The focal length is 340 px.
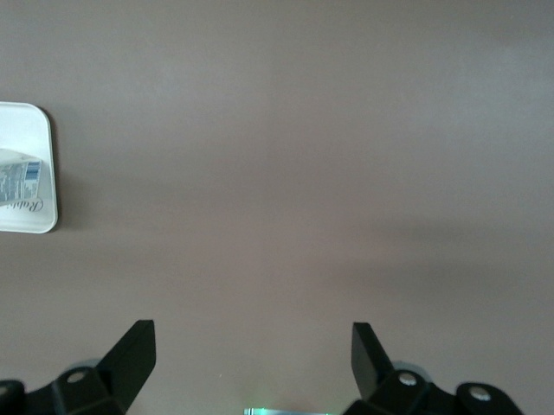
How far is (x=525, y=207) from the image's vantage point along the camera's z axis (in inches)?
21.61

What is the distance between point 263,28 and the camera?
512 mm

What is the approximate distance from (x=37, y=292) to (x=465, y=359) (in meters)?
0.799

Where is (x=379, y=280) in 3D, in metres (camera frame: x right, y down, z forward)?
(0.176, 0.126, 0.585)

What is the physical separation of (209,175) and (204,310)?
0.248 m

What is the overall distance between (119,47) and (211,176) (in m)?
0.248

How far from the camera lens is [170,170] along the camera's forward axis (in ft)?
1.849

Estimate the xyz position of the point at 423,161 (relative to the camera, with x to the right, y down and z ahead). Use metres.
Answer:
(0.235, -0.077, 0.542)

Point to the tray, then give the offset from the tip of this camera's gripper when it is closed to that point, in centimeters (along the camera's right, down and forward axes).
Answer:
(36, 155), offset (-39.9, -15.1, 39.7)

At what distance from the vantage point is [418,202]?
55.6 cm

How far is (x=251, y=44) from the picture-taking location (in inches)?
20.39

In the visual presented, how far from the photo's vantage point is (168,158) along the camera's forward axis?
1.836 ft

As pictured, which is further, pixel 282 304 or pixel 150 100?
pixel 282 304

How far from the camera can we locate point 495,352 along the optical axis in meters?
0.599

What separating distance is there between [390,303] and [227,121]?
0.421 metres

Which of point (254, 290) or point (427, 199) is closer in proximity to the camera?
point (427, 199)

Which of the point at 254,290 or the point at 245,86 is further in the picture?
the point at 254,290

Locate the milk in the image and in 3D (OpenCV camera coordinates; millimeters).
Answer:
(16, 178), at (-427, -49, 540)

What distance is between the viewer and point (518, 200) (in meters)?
0.547
